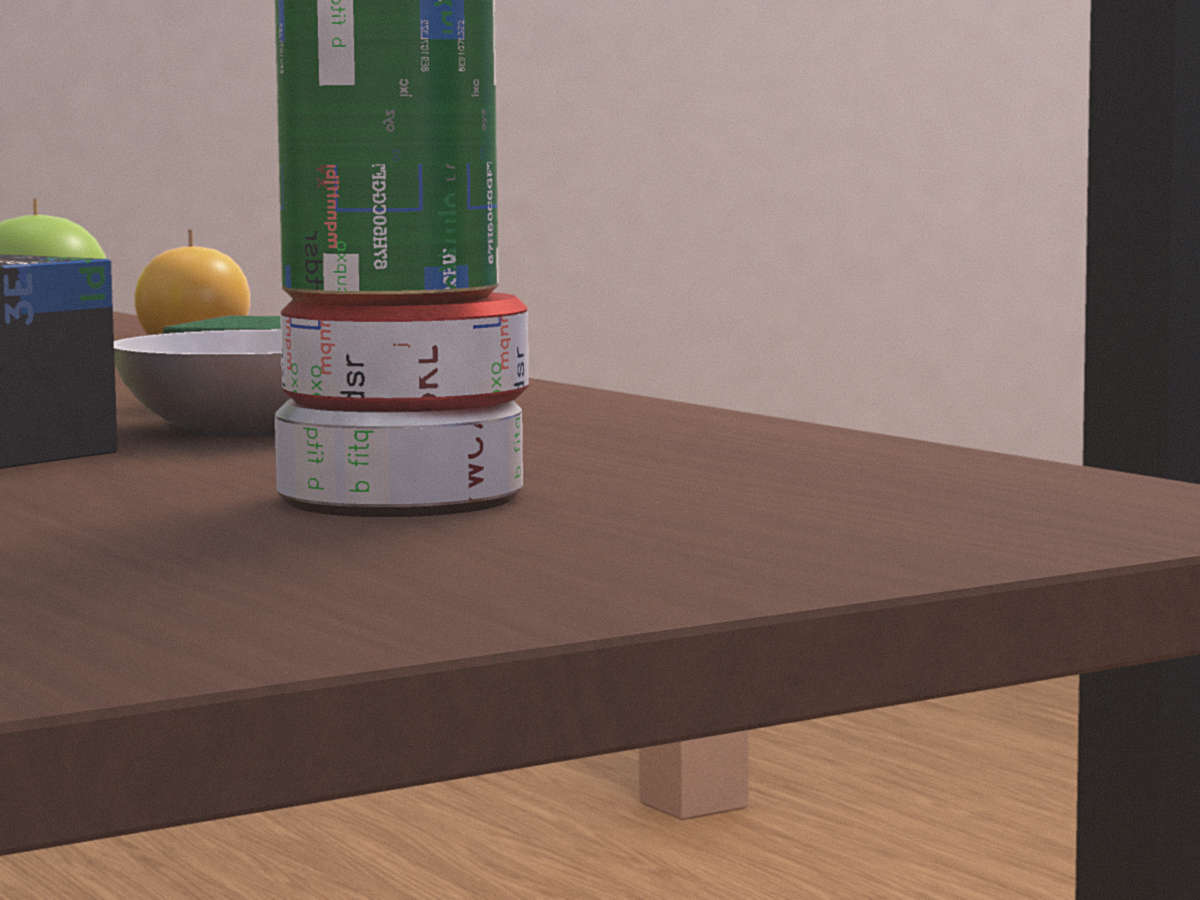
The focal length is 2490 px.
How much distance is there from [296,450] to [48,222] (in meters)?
0.677

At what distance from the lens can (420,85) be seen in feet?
2.663

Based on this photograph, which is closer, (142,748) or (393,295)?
(142,748)

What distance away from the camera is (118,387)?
4.080 feet

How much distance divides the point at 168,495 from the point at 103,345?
128mm

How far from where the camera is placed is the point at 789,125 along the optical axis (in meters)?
4.499

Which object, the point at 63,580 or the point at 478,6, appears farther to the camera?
the point at 478,6

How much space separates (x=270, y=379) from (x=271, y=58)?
3.891 metres

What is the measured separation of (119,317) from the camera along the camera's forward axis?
1.697 meters

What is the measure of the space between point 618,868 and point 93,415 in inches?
78.99

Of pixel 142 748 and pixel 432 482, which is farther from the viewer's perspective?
pixel 432 482

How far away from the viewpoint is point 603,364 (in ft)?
15.316

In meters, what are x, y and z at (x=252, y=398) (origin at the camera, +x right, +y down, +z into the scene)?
(-0.142, -0.021, 1.015)

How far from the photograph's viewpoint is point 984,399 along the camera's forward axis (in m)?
4.452

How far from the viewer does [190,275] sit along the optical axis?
139.9cm

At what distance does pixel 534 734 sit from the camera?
24.38 inches

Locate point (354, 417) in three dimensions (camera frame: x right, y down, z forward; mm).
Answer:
(-81, -11, 822)

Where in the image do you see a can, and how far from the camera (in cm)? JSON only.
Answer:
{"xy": [398, 460], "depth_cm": 82.0}
